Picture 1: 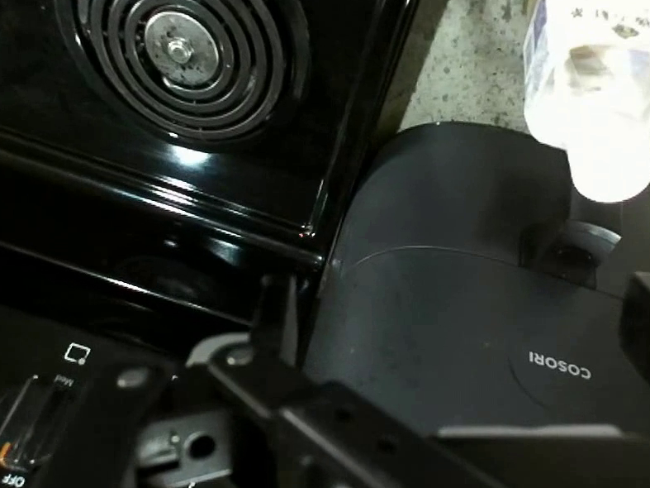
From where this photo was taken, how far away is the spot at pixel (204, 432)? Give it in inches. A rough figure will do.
4
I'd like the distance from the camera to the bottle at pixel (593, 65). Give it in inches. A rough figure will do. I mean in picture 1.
10
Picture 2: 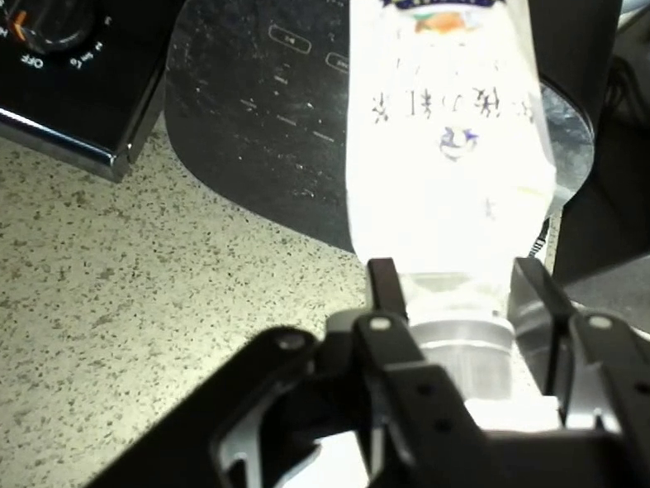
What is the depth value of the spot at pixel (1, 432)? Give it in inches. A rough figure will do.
17
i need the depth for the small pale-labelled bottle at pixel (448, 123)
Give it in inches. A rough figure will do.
7
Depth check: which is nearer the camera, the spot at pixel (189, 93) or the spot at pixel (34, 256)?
spot at pixel (189, 93)
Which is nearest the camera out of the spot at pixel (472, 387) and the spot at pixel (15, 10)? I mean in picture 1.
spot at pixel (472, 387)
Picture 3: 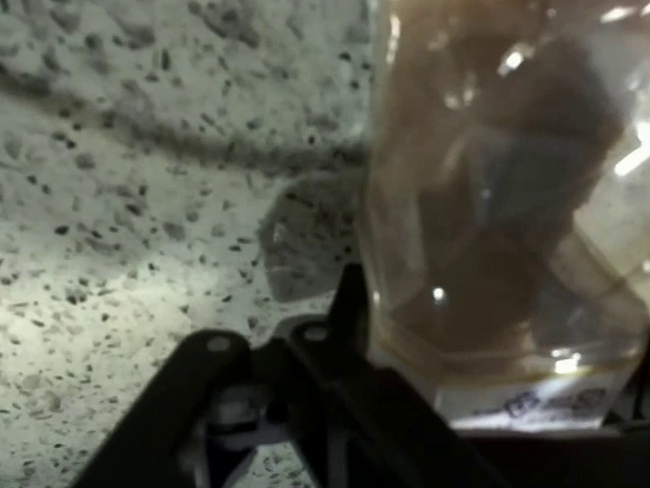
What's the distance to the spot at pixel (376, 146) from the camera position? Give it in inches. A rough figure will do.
5
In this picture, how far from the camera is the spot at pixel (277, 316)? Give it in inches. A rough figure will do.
7
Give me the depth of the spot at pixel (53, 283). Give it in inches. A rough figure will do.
6
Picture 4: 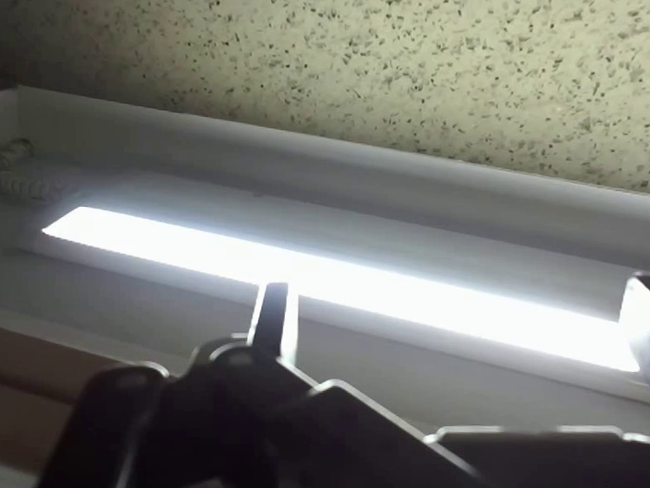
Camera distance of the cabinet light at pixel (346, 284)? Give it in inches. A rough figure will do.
11
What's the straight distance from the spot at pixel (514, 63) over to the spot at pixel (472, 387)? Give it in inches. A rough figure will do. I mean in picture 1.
10
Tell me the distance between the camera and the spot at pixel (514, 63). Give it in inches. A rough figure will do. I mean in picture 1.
17
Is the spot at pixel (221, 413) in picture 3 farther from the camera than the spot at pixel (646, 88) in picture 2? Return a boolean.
false
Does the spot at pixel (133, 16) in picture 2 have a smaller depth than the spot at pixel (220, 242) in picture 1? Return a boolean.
true
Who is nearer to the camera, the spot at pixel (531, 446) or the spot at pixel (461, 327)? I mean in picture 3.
spot at pixel (531, 446)
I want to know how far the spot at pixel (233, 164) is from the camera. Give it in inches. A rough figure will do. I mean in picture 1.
20
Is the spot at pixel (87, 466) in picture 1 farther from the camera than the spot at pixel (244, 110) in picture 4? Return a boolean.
false
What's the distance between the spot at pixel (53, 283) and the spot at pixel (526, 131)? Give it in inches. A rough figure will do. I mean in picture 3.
5
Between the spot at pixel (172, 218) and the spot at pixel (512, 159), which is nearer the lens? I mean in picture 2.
spot at pixel (512, 159)
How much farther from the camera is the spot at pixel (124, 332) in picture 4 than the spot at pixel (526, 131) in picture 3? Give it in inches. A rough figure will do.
5
